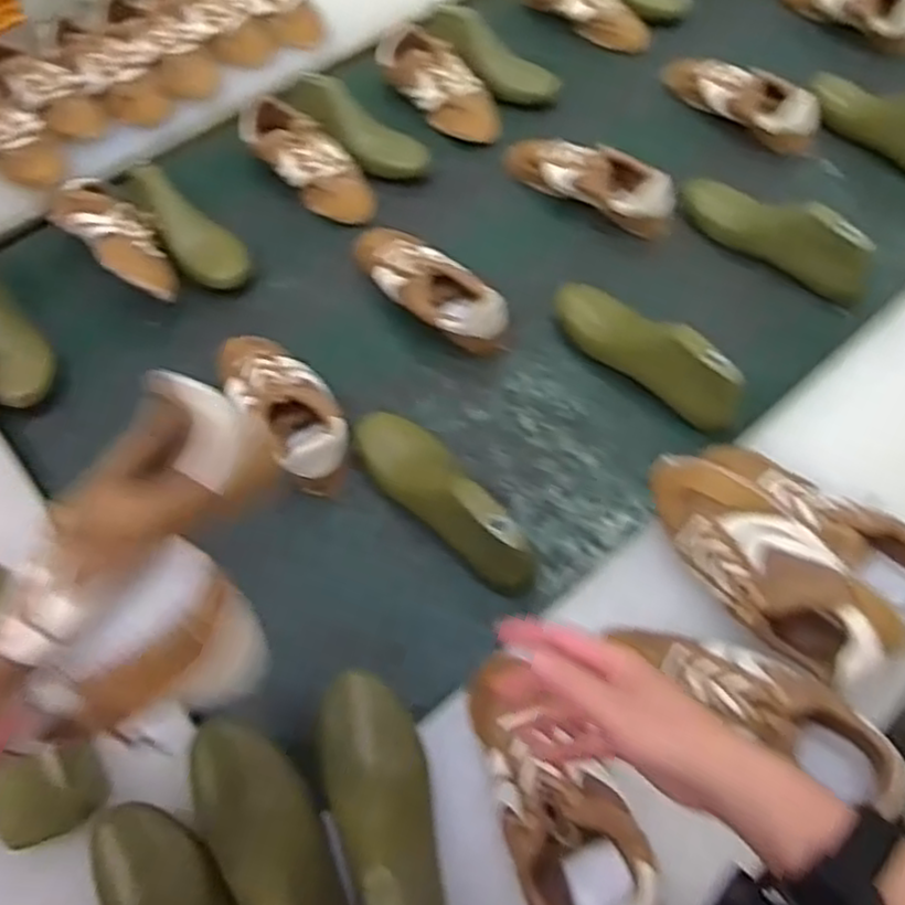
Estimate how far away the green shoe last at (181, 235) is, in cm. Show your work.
Edges: (125, 174), (247, 283)
Real size across the view ≈ 20.6 cm
Apparent size = √((247 - 125)² + (283 - 174)²) = 164 px
Focal length ≈ 800 px
Depth = focal length × real size / apparent size = 800 × 20.6 / 164 = 100.5 cm
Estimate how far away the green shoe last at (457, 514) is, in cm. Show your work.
Edges: (360, 417), (530, 587)
Real size across the view ≈ 23.4 cm
Apparent size = √((530 - 360)² + (587 - 417)²) = 240 px
Depth = focal length × real size / apparent size = 800 × 23.4 / 240 = 78.0 cm
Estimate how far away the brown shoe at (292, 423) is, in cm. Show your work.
Edges: (227, 338), (339, 484)
Real size across the view ≈ 19.7 cm
Apparent size = √((339 - 227)² + (484 - 338)²) = 184 px
Depth = focal length × real size / apparent size = 800 × 19.7 / 184 = 85.7 cm
